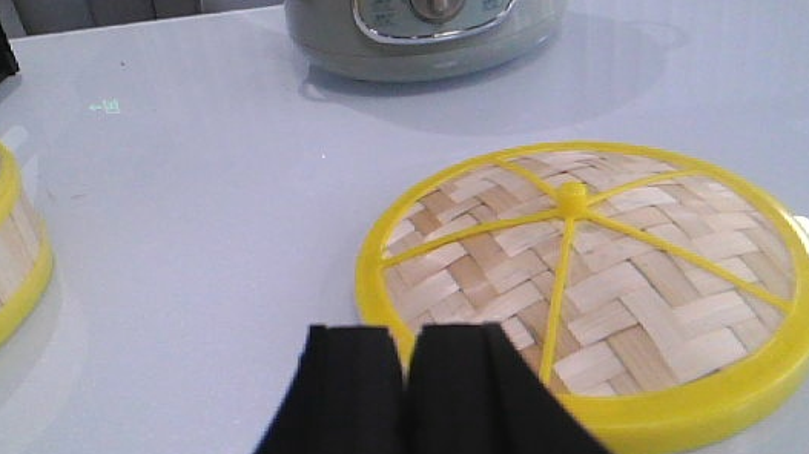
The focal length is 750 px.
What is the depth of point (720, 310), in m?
0.314
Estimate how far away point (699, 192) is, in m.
0.388
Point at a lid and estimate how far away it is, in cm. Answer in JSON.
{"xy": [650, 279], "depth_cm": 32.6}
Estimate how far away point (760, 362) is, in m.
0.295
